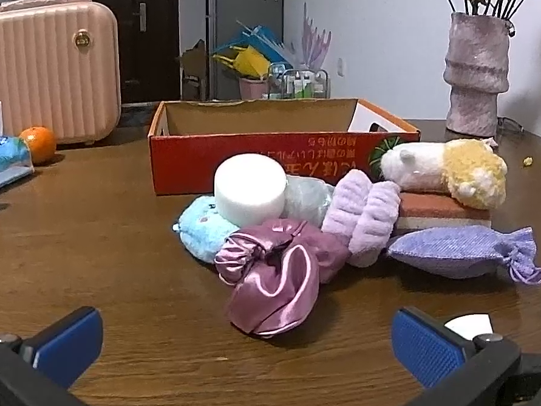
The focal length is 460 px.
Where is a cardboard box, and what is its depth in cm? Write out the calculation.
Location: (323, 140)
Edges: (149, 148), (384, 142)
Span in pixels = sqrt((384 - 149)**2 + (148 - 142)**2) = 235 px
Physical span ~ 27.6 cm
Distance from the camera = focal length * physical span / span in pixels = 460 * 27.6 / 235 = 54.0 cm
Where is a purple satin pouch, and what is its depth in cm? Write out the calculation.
Location: (276, 264)
Edges: (227, 239), (315, 302)
Span in pixels = sqrt((315 - 227)**2 + (302 - 239)**2) = 108 px
Physical span ~ 7.0 cm
Distance from the camera = focal length * physical span / span in pixels = 460 * 7.0 / 108 = 29.8 cm
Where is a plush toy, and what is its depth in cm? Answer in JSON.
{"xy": [465, 170], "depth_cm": 38.0}
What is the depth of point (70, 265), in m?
0.379
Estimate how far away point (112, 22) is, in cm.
67.4
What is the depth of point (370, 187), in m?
0.382
